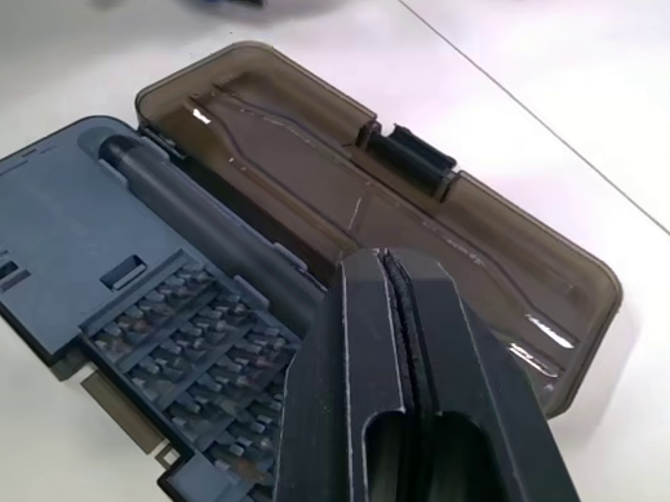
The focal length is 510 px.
[INFO] the point at (121, 229) or the point at (85, 27) in front: point at (121, 229)
[INFO] the point at (588, 454) to the point at (249, 367) depth separation (mm): 27
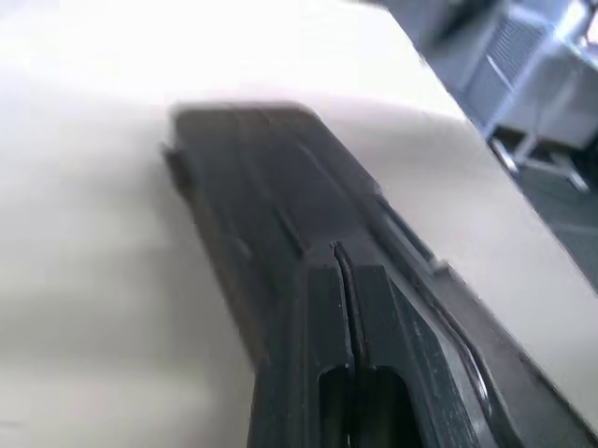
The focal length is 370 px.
[INFO] the point at (561, 17) or the point at (309, 315) in front: point at (309, 315)
[INFO] the point at (142, 200) to the point at (339, 323) depth separation (mm): 103
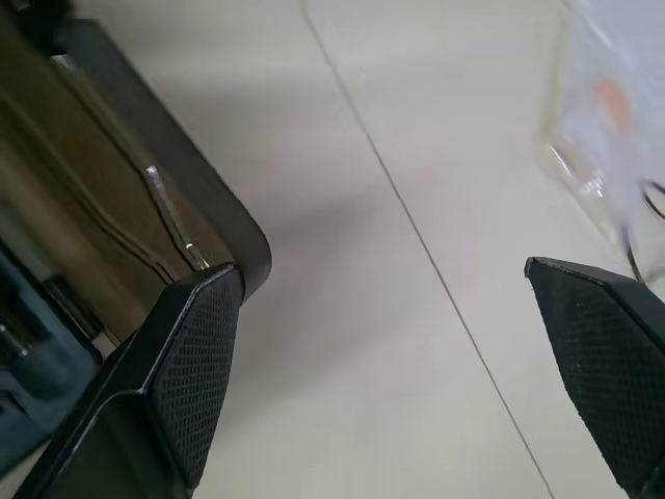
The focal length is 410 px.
[INFO] the point at (632, 313) or the point at (576, 197) in front: point at (632, 313)
[INFO] the point at (564, 301) to the point at (641, 345) depth separation (mm): 22
